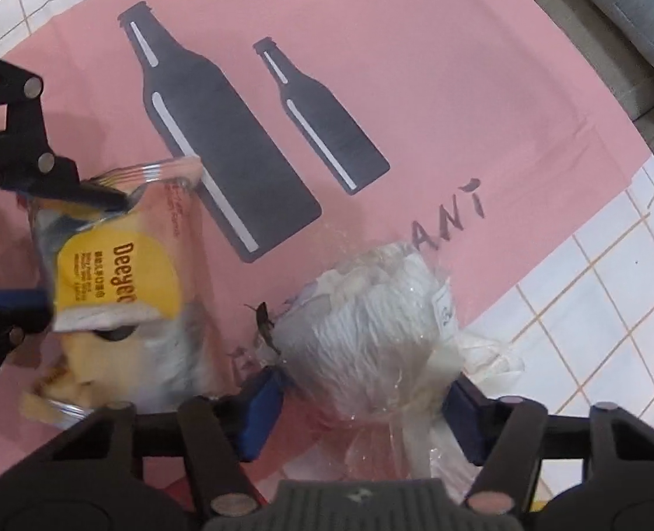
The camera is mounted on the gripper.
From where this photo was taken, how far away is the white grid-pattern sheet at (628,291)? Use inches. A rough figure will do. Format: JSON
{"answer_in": 8}
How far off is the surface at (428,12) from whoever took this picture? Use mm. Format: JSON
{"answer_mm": 228}
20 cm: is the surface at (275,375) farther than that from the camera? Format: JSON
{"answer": false}
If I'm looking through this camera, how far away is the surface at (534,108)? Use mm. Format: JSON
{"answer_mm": 223}
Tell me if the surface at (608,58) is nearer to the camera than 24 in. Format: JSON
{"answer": true}
